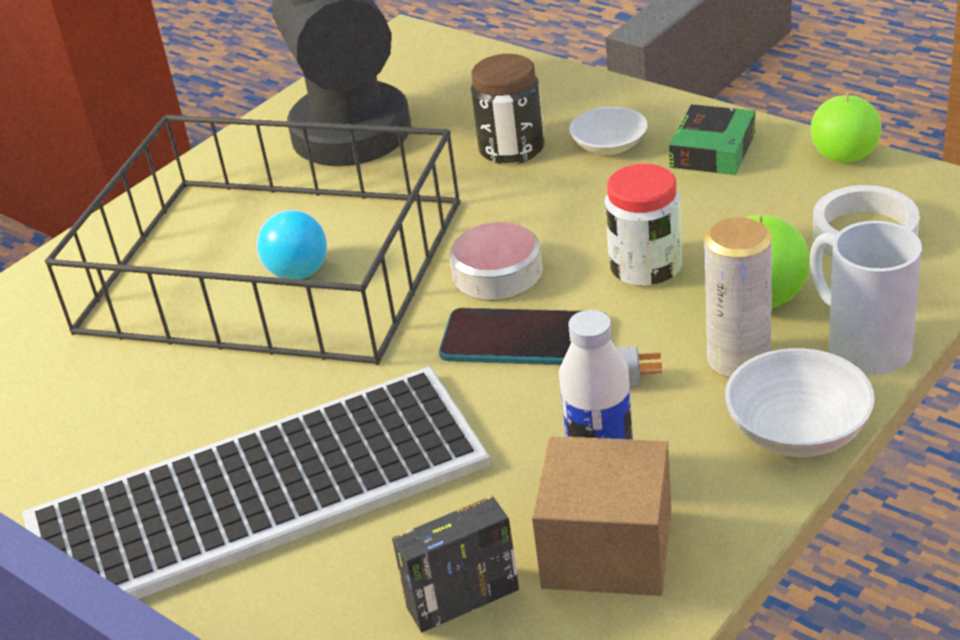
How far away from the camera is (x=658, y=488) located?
106.2cm

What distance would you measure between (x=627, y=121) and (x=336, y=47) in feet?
1.033

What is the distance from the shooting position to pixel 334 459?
1.209 meters

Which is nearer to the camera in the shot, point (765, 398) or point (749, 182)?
point (765, 398)

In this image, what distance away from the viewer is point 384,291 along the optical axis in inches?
55.54

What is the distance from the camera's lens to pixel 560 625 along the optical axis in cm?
107.0

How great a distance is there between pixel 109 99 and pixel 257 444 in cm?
163.8

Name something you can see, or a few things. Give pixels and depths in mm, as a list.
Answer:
- box [603,515]: 1047 mm

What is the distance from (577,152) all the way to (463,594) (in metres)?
0.626

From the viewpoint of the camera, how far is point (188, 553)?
1.144m

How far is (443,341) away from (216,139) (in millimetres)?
384

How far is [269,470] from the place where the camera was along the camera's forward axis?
1.208 meters

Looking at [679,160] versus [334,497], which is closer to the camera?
[334,497]

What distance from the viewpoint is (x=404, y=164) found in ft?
4.916

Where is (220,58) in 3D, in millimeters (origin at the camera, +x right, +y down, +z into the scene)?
(-625, -629, 3600)

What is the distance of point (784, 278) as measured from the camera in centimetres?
128.0

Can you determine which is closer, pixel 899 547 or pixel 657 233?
pixel 657 233

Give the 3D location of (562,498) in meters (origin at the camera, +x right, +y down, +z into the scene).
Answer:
(0.059, 0.127, 1.064)
